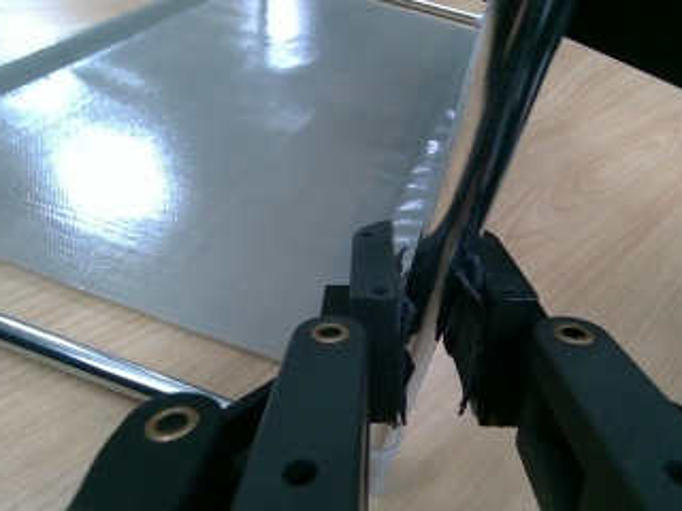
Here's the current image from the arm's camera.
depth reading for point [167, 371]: 6.4 inches
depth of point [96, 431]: 5.7 inches
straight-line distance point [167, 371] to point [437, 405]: 3.7 inches
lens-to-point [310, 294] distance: 7.6 inches
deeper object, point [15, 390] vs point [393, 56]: point [393, 56]
